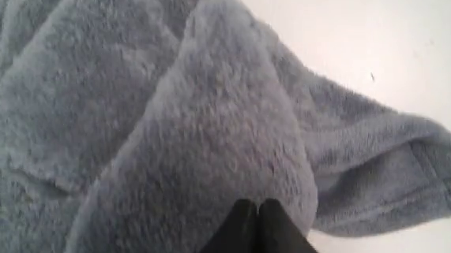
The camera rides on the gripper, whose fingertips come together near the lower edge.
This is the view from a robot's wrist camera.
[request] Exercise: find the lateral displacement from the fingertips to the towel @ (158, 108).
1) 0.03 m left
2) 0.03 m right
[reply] 1)
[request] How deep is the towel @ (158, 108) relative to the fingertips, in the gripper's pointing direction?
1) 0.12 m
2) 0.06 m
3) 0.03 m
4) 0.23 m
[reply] 3)
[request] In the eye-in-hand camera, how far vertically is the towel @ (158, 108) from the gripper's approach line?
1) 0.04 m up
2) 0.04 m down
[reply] 1)
